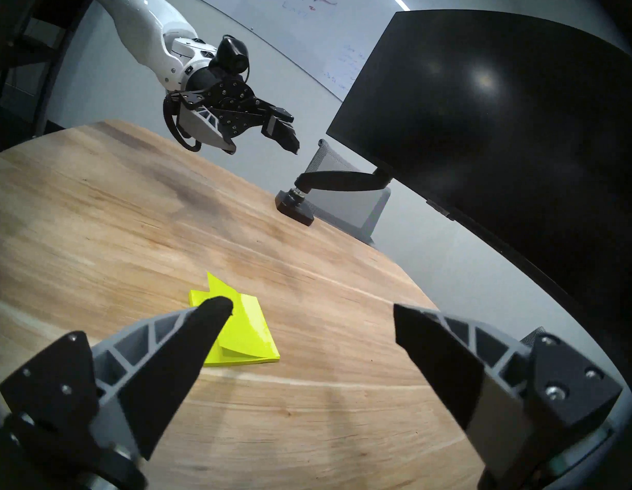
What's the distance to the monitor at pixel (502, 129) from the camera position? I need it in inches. ~12.4 in.
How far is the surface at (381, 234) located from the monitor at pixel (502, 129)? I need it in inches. ~93.0 in.
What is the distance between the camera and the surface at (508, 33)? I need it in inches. ~11.8 in.
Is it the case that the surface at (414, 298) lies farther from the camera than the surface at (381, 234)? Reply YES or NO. NO.
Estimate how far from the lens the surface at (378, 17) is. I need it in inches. ~57.1 in.
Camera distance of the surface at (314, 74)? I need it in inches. ~61.6 in.
